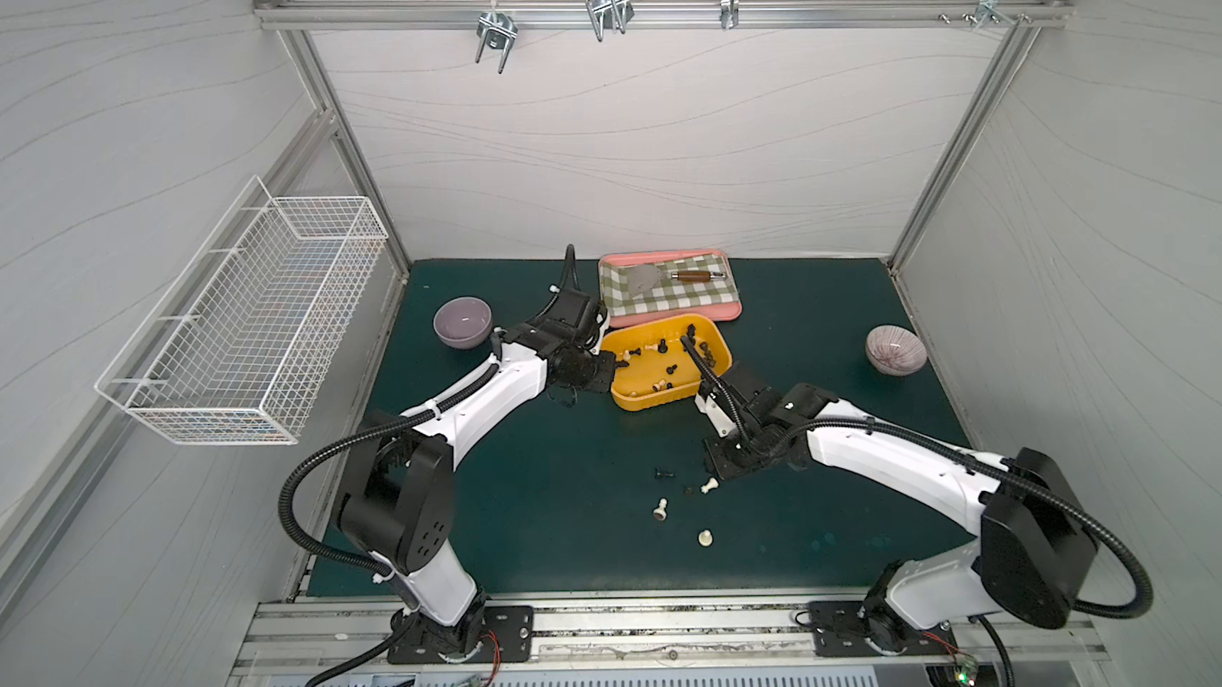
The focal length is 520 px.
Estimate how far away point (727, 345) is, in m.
1.010
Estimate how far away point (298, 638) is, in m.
0.762
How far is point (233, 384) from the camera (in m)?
0.655
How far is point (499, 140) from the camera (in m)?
1.023
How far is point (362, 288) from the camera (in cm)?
75.0
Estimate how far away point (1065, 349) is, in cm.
79.8
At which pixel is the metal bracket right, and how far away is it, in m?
(989, 8), 0.778 m
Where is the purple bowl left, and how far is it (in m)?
(464, 322), 1.078 m
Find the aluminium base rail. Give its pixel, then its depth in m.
(281, 637), 0.761 m
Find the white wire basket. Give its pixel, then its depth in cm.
(240, 343), 69.6 cm
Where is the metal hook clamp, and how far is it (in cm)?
(729, 13), 79.3 cm
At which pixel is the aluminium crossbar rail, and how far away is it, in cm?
(270, 14), 78.1 cm
